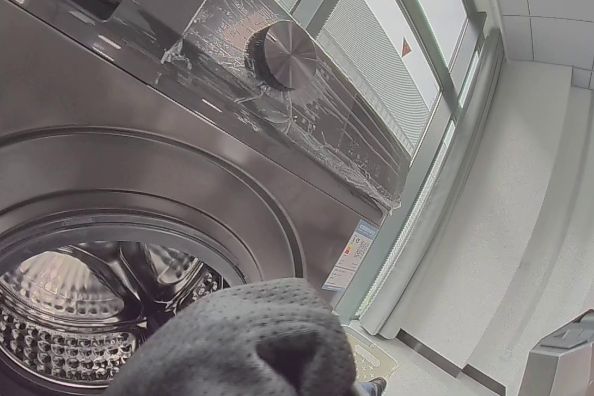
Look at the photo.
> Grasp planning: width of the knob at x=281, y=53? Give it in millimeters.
60
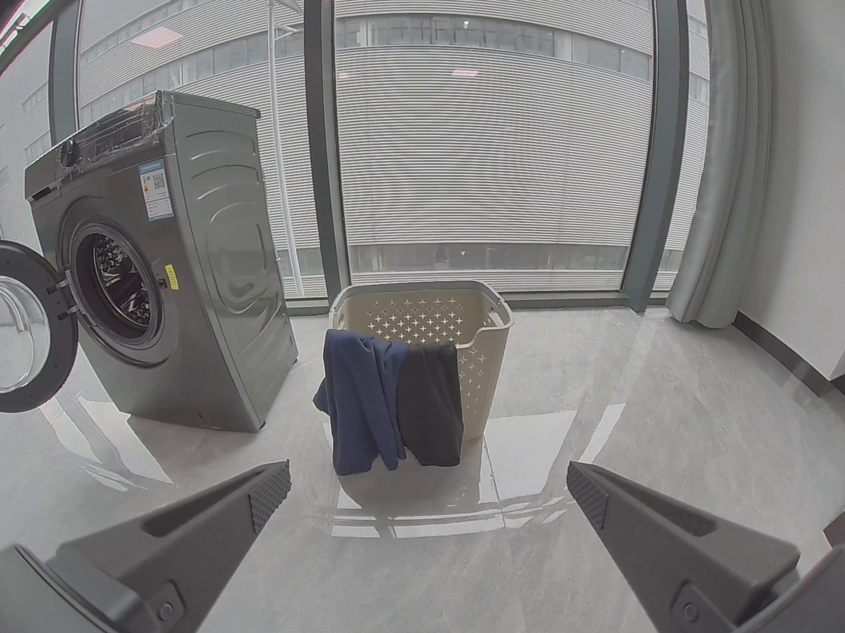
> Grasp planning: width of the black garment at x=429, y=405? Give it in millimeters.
132
